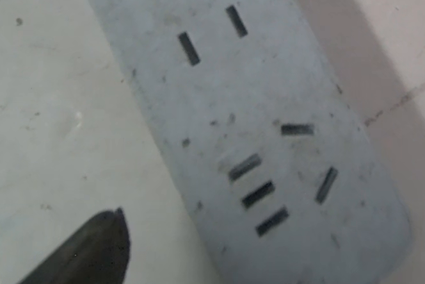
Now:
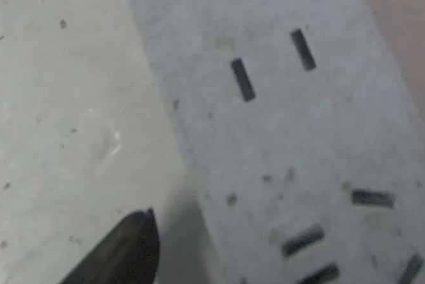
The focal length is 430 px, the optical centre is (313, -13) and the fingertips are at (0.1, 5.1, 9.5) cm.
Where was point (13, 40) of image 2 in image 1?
out of view
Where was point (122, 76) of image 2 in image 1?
[79, 62]
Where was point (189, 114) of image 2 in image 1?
[146, 79]
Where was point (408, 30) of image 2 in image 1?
[324, 4]
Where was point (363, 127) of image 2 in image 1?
[287, 76]
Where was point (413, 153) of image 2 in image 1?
[326, 92]
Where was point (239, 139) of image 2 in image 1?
[189, 95]
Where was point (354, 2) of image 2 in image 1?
out of view
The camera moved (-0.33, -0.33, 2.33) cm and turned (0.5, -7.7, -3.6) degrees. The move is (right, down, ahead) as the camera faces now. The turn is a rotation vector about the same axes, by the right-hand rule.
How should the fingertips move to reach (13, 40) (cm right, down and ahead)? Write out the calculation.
In image 1: out of view, so can't triangulate
Estimated depth ≈ 11.0 cm
Right of the camera = (x − centre x) × depth / focal length = (13 − 313) × 11.0 / 430 = -7.7 cm
Down from the camera = (y − centre y) × depth / focal length = (40 − (-13)) × 11.0 / 430 = 1.4 cm
Offset = (right, down, depth) − fingertips = (-7.7, 1.4, 11.0) − (0.1, 5.1, 9.5) = (-7.8, -3.7, 1.5) cm
Between the fingers? no
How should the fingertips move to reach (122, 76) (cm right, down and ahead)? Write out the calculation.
In image 1: (79, 62)
Lens distortion: small
Without the rotation = (79, 62) rotated by (-0.5, 7.7, 3.6) degrees = (145, 49)
Parallax in y = 49 − 76 = -27 px
Pixels from centre = 49 − (-13) = 62 px
Depth = (focal length × move down − pixels from centre × move ahead) / parallax = (430 × (-0.33) − 62 × 2.33) / (-27) = (-141.9 − 144.46) / (-27) = -286.36 / (-27) = 10.6 cm
Right of the camera ≈ -4.7 cm
Down from the camera ≈ 2.0 cm
Offset = (right, down, depth) − fingertips = (-4.7, 2.0, 10.6) − (0.1, 5.1, 9.5) = (-4.8, -3.1, 1.1) cm
Between the fingers? no
